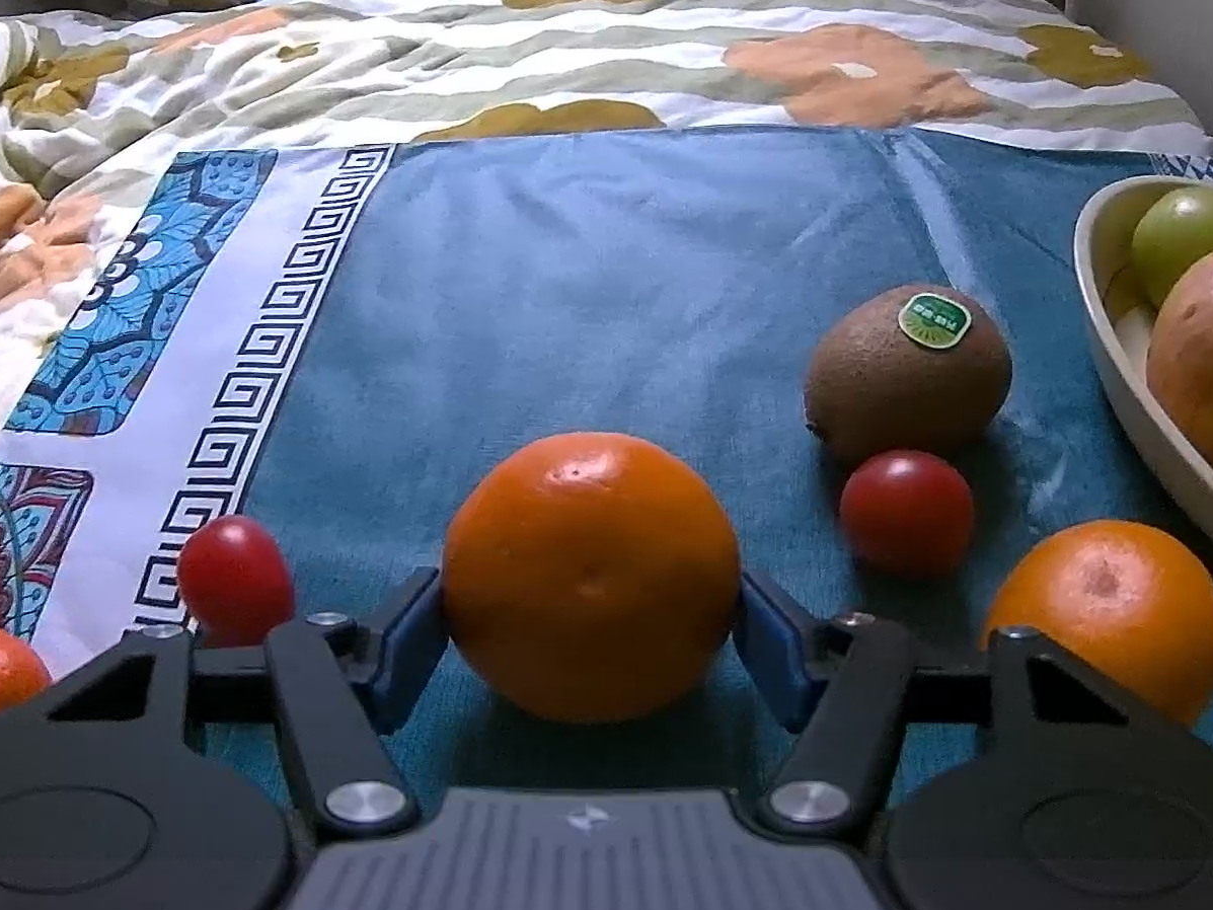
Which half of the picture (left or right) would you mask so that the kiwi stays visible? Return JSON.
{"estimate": "left"}

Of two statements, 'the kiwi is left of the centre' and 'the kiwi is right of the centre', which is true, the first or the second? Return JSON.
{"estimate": "the second"}

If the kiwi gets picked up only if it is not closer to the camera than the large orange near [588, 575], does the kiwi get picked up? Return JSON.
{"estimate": "yes"}

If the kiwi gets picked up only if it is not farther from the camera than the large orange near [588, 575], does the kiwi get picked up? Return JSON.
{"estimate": "no"}

